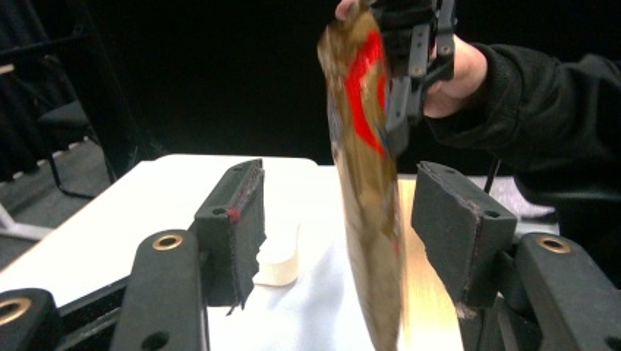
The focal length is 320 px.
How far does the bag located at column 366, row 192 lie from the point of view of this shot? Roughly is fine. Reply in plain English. The depth of the bag located at column 366, row 192 is 14 centimeters.
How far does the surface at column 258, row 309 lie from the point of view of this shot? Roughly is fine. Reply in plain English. The depth of the surface at column 258, row 309 is 33 centimeters.
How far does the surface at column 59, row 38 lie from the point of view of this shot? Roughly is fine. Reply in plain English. The depth of the surface at column 59, row 38 is 117 centimeters.
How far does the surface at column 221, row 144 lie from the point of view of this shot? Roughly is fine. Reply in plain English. The depth of the surface at column 221, row 144 is 125 centimeters.
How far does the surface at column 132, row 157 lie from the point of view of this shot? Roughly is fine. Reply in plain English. The depth of the surface at column 132, row 157 is 144 centimeters.
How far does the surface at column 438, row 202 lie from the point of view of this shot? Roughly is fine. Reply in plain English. The depth of the surface at column 438, row 202 is 9 centimeters.
